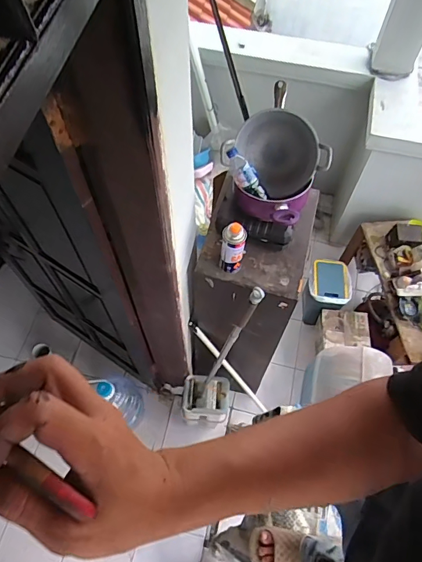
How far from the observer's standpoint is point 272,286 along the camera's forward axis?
1.285 m

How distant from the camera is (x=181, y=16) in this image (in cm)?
90.1

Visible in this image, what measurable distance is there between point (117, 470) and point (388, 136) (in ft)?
7.585

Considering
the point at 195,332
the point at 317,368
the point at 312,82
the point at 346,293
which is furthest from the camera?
the point at 312,82

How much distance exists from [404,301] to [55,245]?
172.6cm

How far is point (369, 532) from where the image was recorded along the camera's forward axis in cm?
46.7

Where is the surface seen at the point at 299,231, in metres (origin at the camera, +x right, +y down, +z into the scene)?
(0.289, -0.163, 1.371)

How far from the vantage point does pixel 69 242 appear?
113.7 centimetres

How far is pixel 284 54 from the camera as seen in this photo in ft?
8.238

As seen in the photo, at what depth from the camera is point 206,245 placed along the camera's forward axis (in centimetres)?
135.0

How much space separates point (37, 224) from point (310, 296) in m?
1.491

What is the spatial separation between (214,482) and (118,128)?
61.8 centimetres

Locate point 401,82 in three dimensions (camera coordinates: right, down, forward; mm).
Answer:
(1110, -1159, 2432)

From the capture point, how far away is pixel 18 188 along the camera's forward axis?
1.011m

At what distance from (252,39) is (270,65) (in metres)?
0.178

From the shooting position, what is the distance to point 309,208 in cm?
143.6

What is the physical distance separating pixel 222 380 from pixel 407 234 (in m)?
1.342

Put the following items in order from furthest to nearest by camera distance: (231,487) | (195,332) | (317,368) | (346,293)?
(346,293) → (317,368) → (195,332) → (231,487)

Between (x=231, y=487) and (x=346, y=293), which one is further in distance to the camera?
(x=346, y=293)

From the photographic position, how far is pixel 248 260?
4.302ft

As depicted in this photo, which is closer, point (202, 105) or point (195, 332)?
point (195, 332)

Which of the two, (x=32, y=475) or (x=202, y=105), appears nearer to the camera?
(x=32, y=475)

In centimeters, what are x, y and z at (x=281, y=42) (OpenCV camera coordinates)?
(40.7, -138.2, 243.8)
